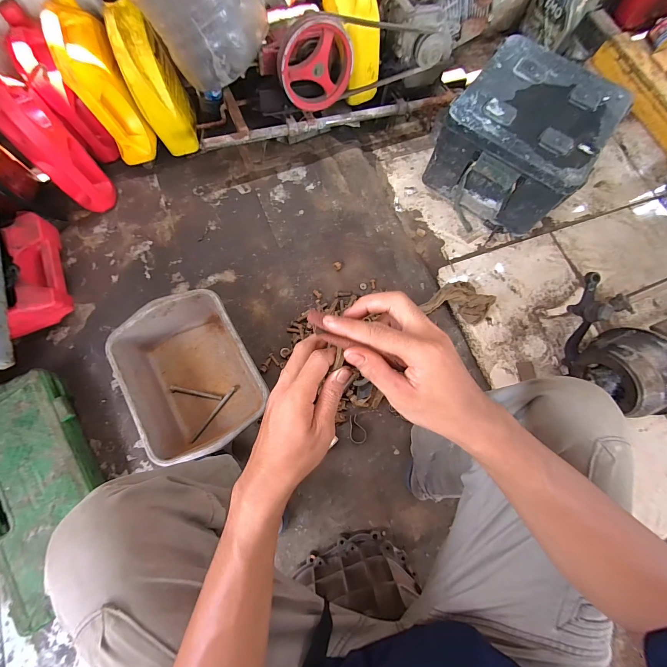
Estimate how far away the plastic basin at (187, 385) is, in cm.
72.8
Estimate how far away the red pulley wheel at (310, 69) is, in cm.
77.7
